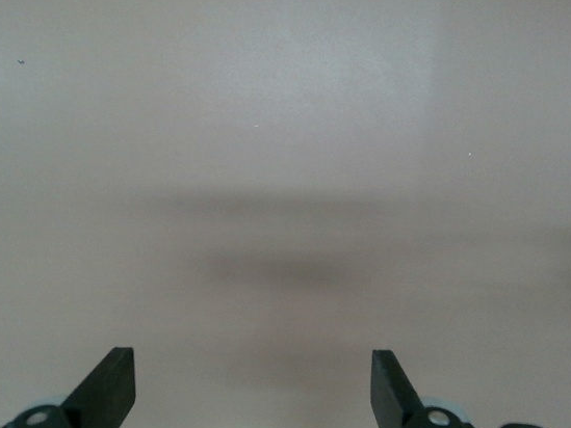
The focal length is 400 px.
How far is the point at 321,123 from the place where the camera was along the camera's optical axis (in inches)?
20.02

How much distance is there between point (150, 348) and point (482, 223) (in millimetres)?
490

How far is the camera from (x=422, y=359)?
1.877ft

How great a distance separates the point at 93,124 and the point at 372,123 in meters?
0.360

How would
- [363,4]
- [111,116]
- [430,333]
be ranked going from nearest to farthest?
[363,4] < [111,116] < [430,333]

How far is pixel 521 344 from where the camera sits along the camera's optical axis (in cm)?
56.3

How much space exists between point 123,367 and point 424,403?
56.5 centimetres

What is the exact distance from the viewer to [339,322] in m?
0.564

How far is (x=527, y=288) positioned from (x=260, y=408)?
1.351ft

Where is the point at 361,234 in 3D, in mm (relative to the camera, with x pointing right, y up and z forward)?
(101, -27, 537)

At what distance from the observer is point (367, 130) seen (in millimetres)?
509

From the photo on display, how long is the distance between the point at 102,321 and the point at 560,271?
0.635 m

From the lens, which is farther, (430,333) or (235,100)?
(430,333)

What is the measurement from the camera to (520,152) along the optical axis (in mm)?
510

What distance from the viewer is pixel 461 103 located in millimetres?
499

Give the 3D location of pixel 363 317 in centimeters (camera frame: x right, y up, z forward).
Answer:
(10.8, -14.3, 56.1)

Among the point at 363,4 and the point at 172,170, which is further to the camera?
the point at 172,170

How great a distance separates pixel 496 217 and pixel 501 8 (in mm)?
256

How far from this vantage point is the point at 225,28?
1.600ft

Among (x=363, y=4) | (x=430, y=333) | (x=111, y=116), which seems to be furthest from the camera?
(x=430, y=333)

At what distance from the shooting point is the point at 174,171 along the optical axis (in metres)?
0.526

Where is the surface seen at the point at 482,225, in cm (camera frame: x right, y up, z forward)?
(25.8, -1.5, 53.0)

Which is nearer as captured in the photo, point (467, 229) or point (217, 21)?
point (217, 21)
